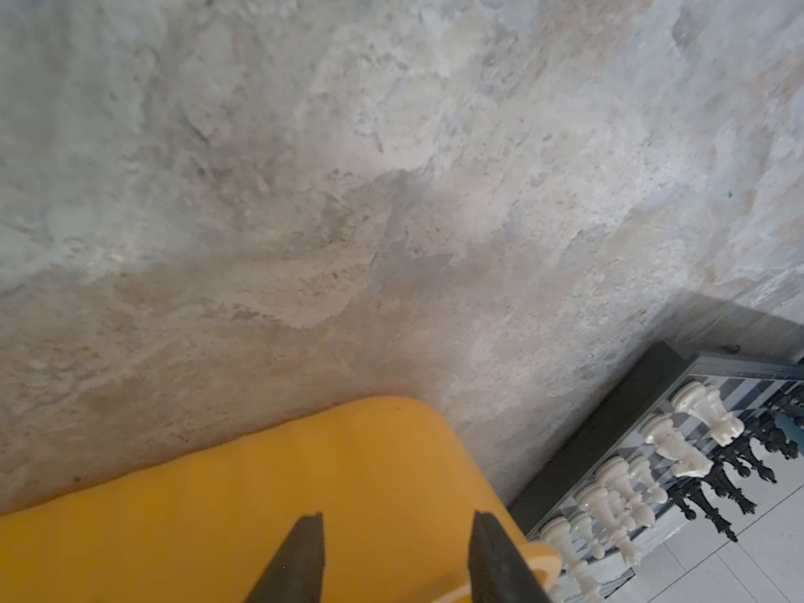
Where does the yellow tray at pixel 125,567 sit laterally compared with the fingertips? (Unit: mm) left: 66 millimetres
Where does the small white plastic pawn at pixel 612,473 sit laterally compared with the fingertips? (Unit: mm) right: 123 millimetres
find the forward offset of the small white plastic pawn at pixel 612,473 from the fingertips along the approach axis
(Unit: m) 0.115 metres
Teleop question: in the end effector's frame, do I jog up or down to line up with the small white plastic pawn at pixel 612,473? down
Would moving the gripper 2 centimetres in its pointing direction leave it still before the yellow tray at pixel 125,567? no
